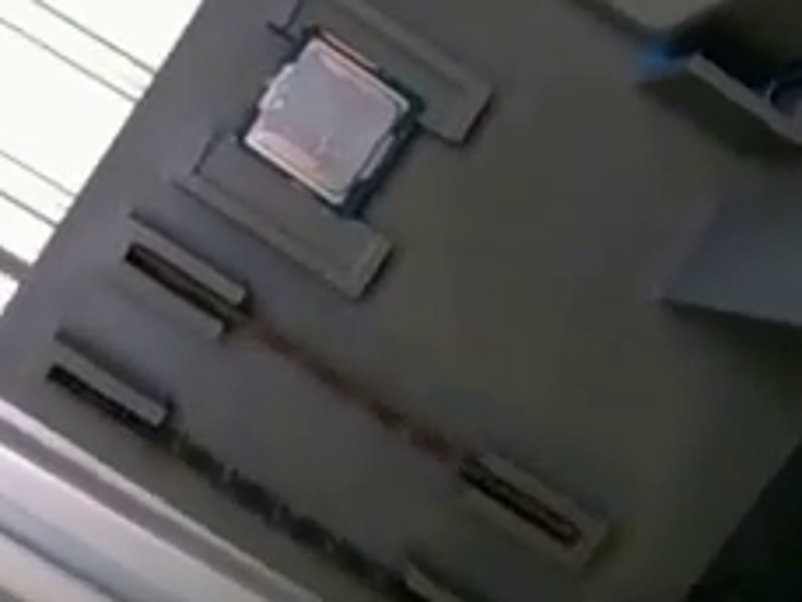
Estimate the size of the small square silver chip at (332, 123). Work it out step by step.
Real size ≈ 3.6 cm
Endpoints: (271, 80), (388, 163)
Size in the image = √((388 - 271)² + (163 - 80)²) = 143 px
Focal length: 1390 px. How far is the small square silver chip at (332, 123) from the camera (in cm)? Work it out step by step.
Depth = focal length × real size / size in the image = 1390 × 3.6 / 143 = 35.0 cm
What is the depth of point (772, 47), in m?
0.314
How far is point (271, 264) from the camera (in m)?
0.360
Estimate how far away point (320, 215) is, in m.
0.355
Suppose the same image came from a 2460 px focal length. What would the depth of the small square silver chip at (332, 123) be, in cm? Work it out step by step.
Depth = focal length × real size / size in the image = 2460 × 3.6 / 143 = 61.9 cm
